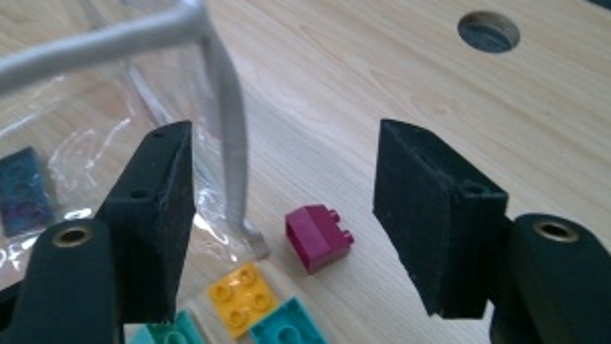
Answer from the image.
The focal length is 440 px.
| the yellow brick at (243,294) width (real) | 3.3 centimeters |
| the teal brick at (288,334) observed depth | 23.8 centimeters |
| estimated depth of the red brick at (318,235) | 25.4 centimeters |
